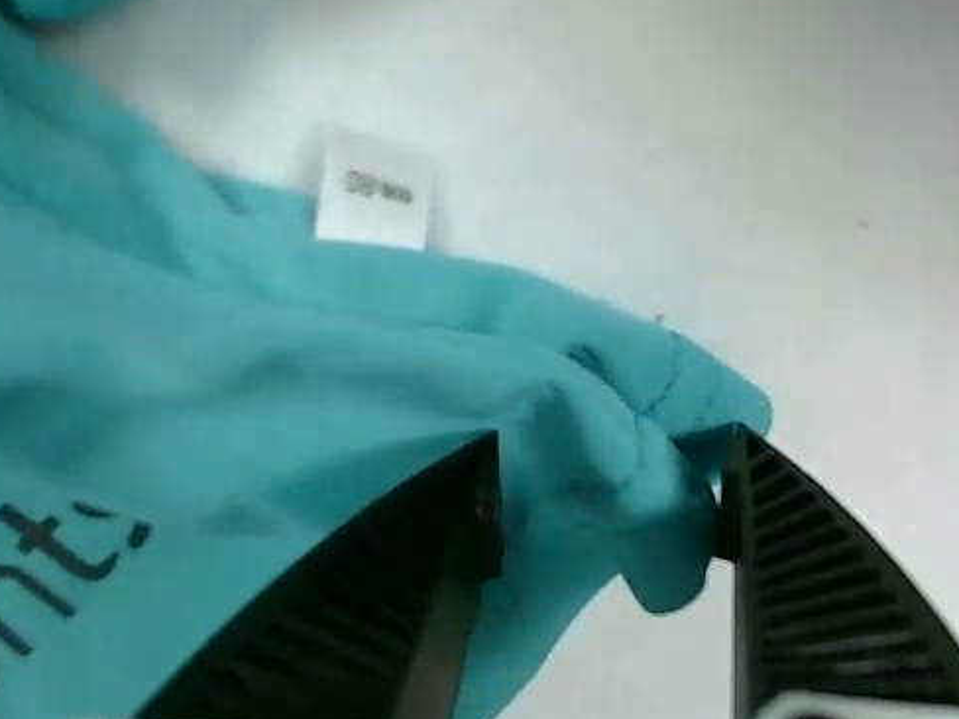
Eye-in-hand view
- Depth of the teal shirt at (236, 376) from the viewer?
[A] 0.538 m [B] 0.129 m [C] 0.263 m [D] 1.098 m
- B
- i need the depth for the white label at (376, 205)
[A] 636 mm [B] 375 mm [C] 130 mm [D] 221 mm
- C
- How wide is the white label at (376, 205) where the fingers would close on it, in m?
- 0.016 m
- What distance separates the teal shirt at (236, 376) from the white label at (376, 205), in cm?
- 3.2 cm
